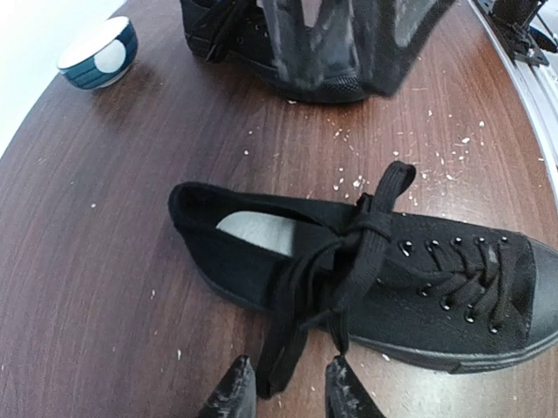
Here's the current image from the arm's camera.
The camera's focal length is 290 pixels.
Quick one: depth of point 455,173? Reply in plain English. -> Point 455,173 sits about 20.5cm away.
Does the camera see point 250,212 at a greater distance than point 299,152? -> no
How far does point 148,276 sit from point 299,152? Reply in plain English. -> Around 14.9cm, point to point.
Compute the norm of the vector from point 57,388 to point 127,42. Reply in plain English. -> Just about 37.2cm.
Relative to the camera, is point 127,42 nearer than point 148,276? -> no
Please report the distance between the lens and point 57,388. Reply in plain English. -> It's about 16.2cm away.
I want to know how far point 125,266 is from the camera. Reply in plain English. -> 20.2cm or so.
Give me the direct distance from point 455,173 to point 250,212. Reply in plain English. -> Roughly 16.4cm in a straight line.
